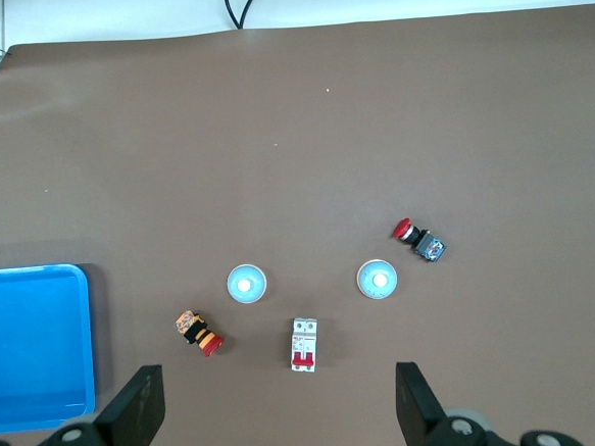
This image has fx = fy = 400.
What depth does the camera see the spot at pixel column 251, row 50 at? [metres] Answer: 0.681 metres
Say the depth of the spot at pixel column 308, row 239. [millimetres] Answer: 658 millimetres
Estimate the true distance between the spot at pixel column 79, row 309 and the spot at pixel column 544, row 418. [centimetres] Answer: 78.6 centimetres
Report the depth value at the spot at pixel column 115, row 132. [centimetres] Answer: 68.6 centimetres
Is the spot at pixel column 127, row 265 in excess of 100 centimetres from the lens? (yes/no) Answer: No
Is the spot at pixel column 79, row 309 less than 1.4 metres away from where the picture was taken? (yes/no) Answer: Yes
